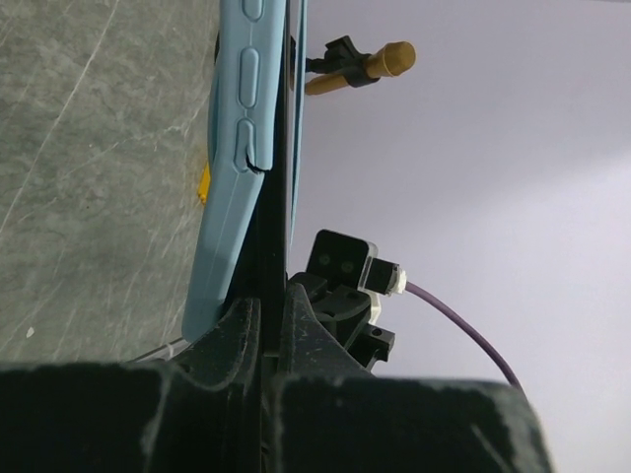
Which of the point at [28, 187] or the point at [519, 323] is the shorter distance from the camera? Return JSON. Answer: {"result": "point at [28, 187]"}
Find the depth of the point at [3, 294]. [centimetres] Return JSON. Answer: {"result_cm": 32.5}
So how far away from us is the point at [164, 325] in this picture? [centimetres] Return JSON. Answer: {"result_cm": 63.5}
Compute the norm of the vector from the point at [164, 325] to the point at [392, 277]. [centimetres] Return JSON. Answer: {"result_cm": 45.1}
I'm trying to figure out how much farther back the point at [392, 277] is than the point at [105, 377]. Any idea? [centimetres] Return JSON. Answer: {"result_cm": 26.7}
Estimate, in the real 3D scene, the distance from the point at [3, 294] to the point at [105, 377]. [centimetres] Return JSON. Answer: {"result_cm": 37.4}
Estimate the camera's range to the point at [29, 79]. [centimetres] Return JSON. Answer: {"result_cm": 31.9}
